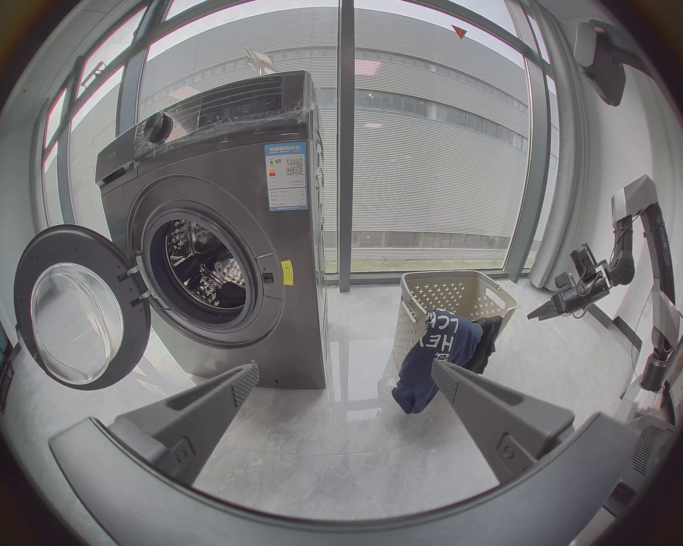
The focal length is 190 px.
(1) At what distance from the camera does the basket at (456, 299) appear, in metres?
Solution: 0.70 m
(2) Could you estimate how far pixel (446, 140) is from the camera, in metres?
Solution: 0.90 m
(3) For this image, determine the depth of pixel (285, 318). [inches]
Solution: 16 in
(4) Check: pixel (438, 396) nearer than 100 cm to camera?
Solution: Yes
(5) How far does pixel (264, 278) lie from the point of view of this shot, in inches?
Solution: 15 in
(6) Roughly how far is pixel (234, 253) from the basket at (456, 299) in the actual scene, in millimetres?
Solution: 802 mm
